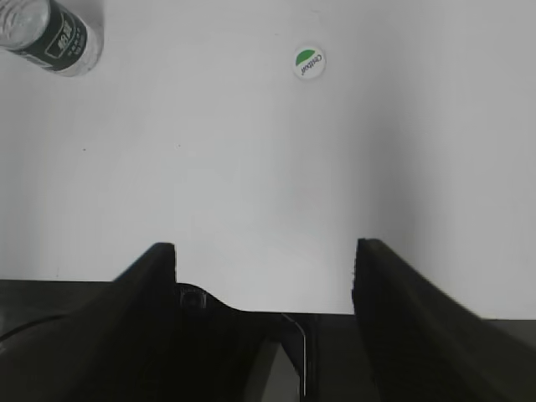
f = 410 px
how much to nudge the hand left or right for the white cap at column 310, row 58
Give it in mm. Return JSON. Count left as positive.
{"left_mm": -47}
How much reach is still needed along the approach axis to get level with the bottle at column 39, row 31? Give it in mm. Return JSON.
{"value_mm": 260}
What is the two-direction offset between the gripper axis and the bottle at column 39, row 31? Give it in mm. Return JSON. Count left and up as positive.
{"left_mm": 177, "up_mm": 48}
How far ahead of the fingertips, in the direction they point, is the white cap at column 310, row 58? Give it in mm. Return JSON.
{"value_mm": 300}
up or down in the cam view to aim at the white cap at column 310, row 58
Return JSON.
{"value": "up"}
